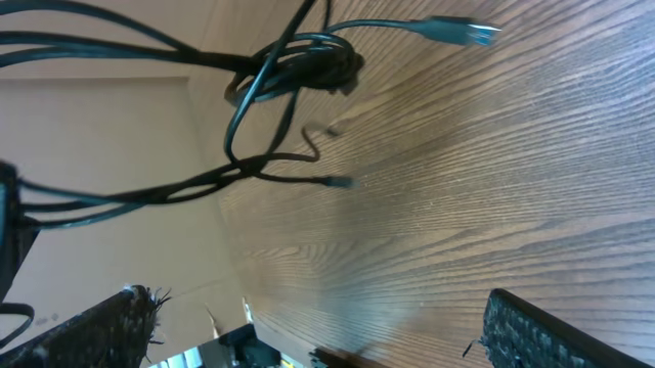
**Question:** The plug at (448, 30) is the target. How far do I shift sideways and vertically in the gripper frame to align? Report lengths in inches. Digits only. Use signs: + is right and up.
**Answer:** [4.1, 2.8]

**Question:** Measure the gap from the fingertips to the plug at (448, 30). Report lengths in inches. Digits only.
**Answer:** 10.6

